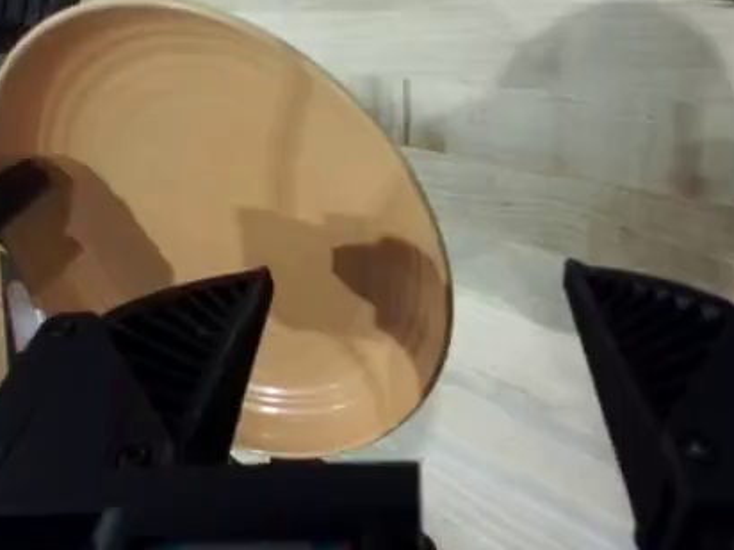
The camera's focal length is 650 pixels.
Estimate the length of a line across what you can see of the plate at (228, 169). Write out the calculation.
Actual size ≈ 16.6 cm
Opposite edges: (3, 66), (439, 367)
Apparent size = √((439 - 3)² + (367 - 66)²) = 530 px
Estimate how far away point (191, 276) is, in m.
0.255
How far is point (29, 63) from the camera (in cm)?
20.3
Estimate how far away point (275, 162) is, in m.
0.217
